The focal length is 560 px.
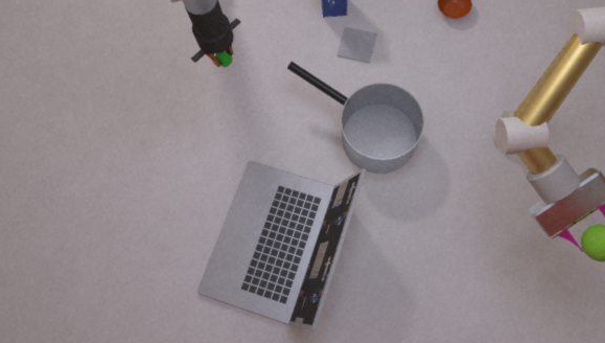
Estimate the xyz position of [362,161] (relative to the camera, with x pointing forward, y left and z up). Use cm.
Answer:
(135.6, -14.5, 2.4)

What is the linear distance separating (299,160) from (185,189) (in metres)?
0.295

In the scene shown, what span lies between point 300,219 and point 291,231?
0.038 meters

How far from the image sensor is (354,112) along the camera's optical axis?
1459 millimetres

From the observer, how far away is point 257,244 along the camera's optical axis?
136.2 centimetres

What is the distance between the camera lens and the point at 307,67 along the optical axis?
1.516 m

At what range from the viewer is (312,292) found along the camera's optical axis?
3.932 feet

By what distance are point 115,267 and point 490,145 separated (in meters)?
0.973

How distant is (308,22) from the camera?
5.120 ft

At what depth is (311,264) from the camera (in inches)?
51.32

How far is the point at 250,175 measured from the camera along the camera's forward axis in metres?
1.418

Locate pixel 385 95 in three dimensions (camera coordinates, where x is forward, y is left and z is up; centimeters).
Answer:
(141.5, -21.0, 19.3)

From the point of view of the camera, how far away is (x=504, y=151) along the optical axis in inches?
37.98

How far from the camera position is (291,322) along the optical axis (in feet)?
4.208

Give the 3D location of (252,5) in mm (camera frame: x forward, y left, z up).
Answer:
(1590, 143, 473)
